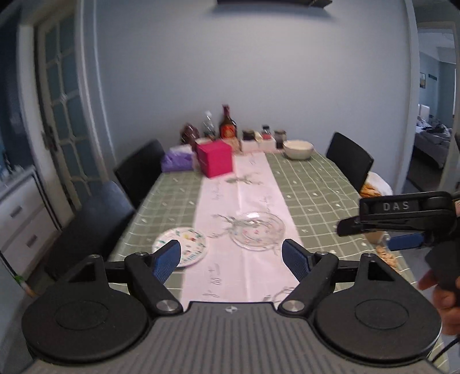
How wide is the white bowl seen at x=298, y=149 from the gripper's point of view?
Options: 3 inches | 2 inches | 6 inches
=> 6 inches
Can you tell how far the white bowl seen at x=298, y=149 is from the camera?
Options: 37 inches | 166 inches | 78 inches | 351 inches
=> 37 inches
